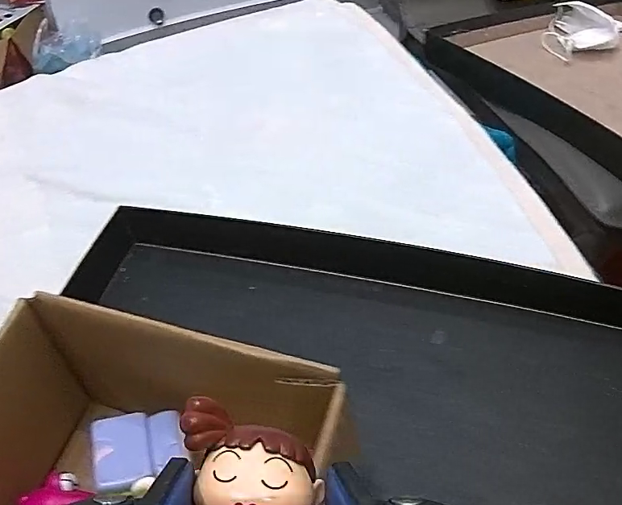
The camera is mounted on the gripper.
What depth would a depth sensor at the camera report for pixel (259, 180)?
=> ~43.9 cm
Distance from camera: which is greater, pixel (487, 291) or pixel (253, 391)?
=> Pixel (487, 291)
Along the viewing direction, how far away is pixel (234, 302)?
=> ~35.5 cm
